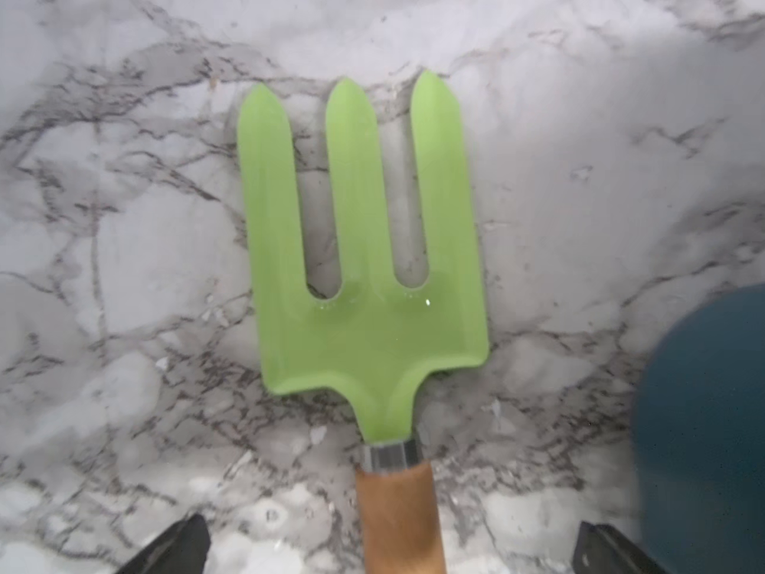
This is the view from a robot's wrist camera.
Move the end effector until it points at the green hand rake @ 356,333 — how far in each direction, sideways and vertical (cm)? Move the gripper 1.0 cm left and 2.8 cm up.
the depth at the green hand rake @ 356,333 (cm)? Approximately 12.1 cm.
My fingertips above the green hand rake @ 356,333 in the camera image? No.
